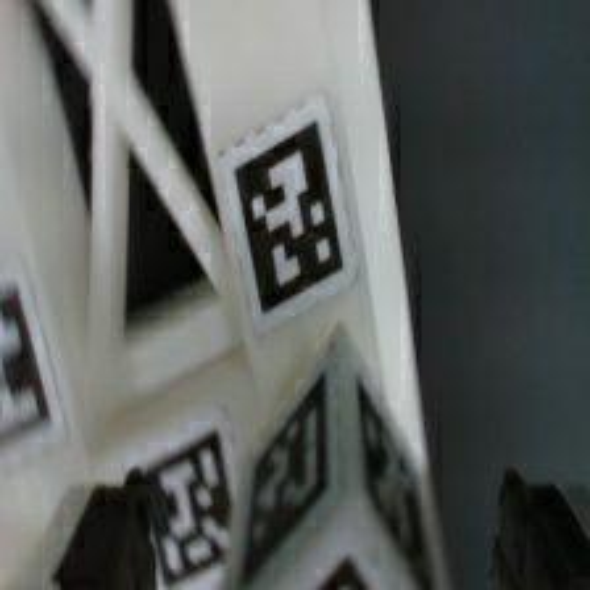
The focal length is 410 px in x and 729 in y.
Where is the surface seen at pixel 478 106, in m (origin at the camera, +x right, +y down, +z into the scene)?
(0.084, -0.048, 0.195)

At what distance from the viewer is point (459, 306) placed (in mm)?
210

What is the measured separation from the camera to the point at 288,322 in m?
0.106

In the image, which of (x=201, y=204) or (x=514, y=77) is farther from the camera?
(x=514, y=77)

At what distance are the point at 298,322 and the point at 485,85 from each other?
0.448ft

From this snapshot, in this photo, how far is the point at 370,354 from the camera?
0.109m

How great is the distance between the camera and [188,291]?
126 mm

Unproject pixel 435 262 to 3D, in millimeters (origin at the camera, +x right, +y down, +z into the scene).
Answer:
(67, -8, 204)

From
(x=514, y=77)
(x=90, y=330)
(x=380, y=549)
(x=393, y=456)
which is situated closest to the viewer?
(x=380, y=549)

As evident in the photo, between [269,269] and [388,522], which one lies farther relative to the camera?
[269,269]

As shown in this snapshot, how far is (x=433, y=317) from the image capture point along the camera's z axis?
208 millimetres

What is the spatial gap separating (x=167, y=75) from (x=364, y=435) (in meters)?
0.090

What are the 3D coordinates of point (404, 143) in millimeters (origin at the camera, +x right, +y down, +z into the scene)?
(49, -38, 193)

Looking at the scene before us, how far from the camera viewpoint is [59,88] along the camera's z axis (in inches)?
4.92

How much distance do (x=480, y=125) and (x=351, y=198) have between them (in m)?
0.122

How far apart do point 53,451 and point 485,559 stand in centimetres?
21.7

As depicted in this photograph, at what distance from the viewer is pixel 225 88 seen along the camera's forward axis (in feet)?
0.320

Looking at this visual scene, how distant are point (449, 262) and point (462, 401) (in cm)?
4.4

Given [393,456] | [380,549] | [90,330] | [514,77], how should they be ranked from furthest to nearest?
[514,77] → [90,330] → [393,456] → [380,549]

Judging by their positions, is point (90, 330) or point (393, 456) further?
point (90, 330)

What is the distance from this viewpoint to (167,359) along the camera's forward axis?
0.376 feet

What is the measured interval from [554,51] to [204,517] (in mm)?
193

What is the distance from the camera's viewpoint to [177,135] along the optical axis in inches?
5.15
